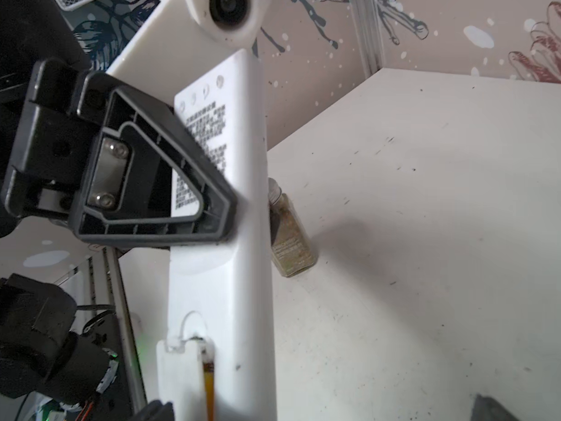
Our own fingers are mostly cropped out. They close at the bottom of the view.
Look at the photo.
### In which direction and by how much should the end effector translate sideways to align with the small brown bottle at (293, 256)?
left 3.0 cm

### Moving forward 10 cm along where it's aimed, does the hand stay short of the small brown bottle at (293, 256)? Answer yes or no.
yes

